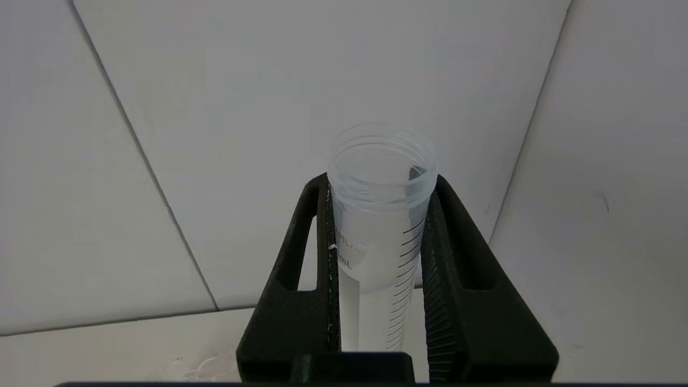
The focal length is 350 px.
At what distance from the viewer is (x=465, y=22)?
29.9 centimetres

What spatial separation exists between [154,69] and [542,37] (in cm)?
34.1

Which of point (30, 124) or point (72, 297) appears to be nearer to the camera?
point (30, 124)

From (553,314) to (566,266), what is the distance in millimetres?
64

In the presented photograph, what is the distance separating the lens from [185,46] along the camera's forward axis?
28.5 cm

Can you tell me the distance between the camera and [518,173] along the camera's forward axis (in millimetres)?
410

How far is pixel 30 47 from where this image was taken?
272 millimetres

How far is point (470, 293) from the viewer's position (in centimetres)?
10.3

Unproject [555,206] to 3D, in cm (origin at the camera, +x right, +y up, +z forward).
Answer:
(21.5, -1.4, 35.2)

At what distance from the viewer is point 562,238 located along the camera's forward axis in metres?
0.346

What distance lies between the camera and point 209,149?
34.5cm

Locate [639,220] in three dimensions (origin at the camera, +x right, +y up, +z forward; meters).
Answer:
(0.222, -0.020, 0.260)

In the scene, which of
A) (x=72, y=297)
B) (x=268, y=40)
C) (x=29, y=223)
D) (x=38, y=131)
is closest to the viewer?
(x=268, y=40)

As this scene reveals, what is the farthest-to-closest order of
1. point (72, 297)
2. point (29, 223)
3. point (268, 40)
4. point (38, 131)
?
point (72, 297), point (29, 223), point (38, 131), point (268, 40)

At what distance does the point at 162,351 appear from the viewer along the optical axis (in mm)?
450

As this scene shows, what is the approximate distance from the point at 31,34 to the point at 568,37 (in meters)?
0.438

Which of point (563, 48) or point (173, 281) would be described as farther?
point (173, 281)

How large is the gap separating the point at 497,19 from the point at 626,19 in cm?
9.1

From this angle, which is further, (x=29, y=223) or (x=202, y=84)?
(x=29, y=223)

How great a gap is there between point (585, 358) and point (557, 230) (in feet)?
0.409

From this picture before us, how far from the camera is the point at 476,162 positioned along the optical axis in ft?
1.298

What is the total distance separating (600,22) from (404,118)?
17.2cm

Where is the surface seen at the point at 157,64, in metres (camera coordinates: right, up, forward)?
(-0.155, 0.107, 0.291)
